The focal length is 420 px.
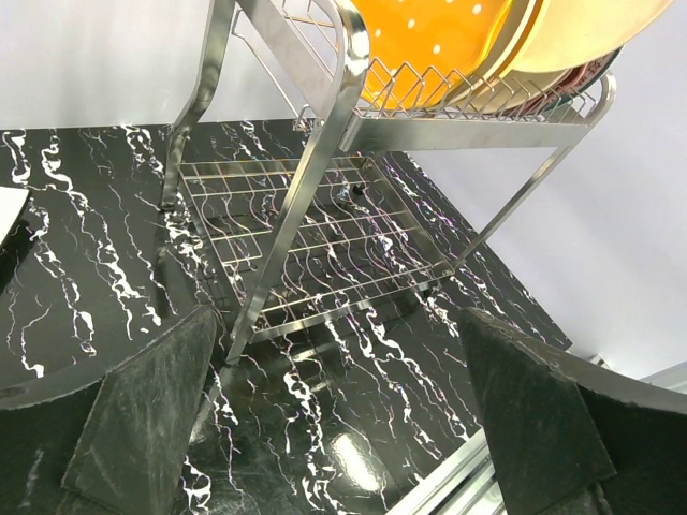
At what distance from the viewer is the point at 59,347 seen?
0.456 metres

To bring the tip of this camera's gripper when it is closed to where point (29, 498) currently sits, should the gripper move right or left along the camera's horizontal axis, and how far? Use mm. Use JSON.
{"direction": "left", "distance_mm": 47}

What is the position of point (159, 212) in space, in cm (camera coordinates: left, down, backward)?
(27.7, -7.2, -62.1)

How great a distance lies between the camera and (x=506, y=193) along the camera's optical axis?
0.892 metres

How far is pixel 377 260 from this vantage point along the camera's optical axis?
74.9 cm

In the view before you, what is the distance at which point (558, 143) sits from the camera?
479mm

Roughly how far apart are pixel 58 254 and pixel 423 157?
2.569 feet

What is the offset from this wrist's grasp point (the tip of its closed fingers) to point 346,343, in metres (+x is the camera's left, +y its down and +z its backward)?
(-0.004, 0.101, -0.463)

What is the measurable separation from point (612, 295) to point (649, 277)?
0.235ft

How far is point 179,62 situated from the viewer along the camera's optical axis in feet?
2.178

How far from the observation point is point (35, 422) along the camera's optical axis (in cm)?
6.1

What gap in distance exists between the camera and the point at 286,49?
0.320 meters

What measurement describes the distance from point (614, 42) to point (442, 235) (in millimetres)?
532

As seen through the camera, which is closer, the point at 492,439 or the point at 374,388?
the point at 492,439

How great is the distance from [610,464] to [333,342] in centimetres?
54.8

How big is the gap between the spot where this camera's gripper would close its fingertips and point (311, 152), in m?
0.174

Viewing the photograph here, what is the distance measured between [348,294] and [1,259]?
453mm

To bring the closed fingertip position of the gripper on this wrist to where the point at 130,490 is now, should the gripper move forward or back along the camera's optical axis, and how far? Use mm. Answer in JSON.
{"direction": "back", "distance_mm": 61}

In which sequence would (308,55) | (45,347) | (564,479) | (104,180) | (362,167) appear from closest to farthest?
1. (564,479)
2. (308,55)
3. (45,347)
4. (104,180)
5. (362,167)

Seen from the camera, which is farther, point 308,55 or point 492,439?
point 308,55

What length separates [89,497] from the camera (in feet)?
0.248

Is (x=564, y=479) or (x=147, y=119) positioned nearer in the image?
(x=564, y=479)

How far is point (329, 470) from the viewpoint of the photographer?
49.4 cm

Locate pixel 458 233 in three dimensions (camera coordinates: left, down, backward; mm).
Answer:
(-246, -61, -905)

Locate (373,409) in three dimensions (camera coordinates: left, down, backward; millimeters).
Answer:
(-38, 200, -565)

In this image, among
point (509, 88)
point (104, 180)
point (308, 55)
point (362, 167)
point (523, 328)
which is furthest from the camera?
point (362, 167)

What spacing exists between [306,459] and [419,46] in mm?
458
